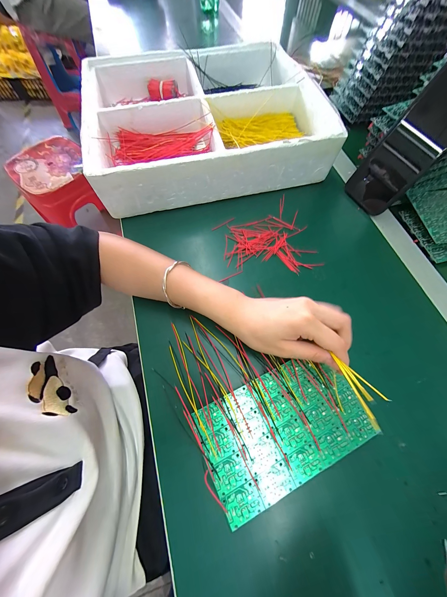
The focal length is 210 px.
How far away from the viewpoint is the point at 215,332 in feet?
0.89

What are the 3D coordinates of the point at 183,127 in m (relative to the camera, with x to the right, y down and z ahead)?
(-0.067, -0.286, 0.355)

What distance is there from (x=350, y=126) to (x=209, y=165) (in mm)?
380

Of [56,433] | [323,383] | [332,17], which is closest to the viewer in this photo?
[56,433]

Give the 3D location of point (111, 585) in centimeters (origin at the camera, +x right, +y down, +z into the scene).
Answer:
(-14.0, 35.8, 26.4)

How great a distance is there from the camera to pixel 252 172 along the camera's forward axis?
0.32 meters

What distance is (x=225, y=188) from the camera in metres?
0.34

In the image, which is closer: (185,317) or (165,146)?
(185,317)

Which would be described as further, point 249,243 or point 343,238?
point 343,238

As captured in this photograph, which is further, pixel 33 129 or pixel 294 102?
pixel 33 129

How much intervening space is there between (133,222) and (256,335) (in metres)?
0.29

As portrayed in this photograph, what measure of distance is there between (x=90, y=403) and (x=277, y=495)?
0.24 meters

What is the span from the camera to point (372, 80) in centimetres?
40.1

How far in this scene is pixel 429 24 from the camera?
339mm

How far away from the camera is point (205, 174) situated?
30.6 cm

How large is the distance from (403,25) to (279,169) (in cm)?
32.5

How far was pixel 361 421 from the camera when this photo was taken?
0.22 m

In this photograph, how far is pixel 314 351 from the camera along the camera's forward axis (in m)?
0.21

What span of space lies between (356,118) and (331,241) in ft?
0.95

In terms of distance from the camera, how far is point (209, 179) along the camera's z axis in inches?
12.37

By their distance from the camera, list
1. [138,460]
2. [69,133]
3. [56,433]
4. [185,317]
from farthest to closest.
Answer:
1. [69,133]
2. [138,460]
3. [185,317]
4. [56,433]

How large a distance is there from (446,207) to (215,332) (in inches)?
16.46

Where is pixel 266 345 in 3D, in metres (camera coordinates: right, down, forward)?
(0.044, 0.048, 0.215)
